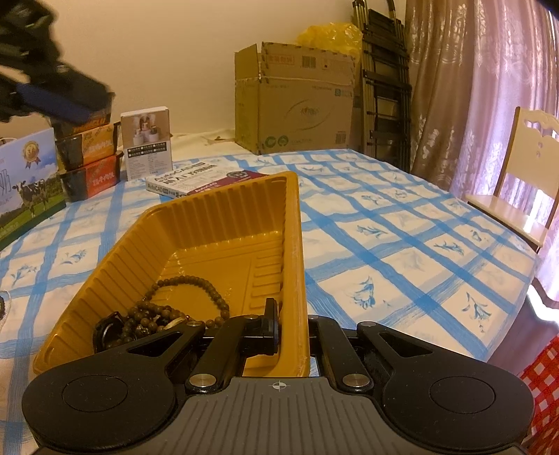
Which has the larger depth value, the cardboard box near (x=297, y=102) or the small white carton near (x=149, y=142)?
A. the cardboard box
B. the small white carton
A
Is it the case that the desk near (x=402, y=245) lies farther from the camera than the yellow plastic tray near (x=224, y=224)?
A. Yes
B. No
A
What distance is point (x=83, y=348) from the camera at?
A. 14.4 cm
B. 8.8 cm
A
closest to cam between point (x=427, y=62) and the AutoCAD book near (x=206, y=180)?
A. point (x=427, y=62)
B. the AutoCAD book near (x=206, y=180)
B
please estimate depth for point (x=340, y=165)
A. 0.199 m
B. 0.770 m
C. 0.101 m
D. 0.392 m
B
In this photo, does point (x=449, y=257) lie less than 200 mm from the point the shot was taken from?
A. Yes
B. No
B
